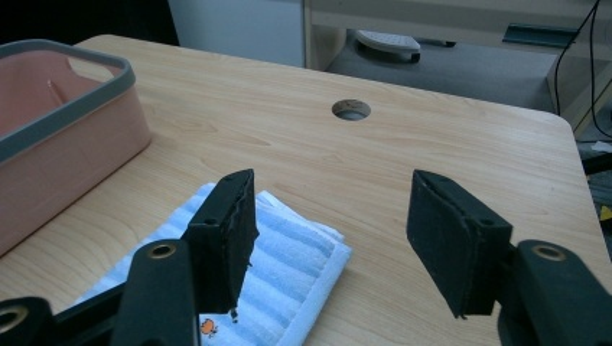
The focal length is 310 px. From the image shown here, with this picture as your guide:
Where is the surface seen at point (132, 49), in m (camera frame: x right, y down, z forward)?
(-0.312, -0.222, 0.562)

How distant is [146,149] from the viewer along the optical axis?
1.157 feet

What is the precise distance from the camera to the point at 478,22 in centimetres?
114.5

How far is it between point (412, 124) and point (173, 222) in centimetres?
27.9

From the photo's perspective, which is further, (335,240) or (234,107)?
(234,107)

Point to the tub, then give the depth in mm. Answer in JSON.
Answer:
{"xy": [65, 136], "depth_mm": 263}

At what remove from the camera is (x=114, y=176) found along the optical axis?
32.2cm

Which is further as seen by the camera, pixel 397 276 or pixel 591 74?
pixel 591 74

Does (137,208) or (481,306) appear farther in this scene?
(137,208)

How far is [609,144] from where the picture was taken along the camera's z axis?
121.4cm

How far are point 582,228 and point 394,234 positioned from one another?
0.16 meters

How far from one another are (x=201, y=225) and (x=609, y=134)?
1.72 m

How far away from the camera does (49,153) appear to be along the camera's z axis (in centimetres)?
25.7

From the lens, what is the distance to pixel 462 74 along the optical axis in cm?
164.9

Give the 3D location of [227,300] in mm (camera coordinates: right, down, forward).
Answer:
(-18, 30, 73)

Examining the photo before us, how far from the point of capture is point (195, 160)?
335 millimetres

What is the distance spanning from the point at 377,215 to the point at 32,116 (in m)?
0.44

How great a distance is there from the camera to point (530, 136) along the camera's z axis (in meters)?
0.35
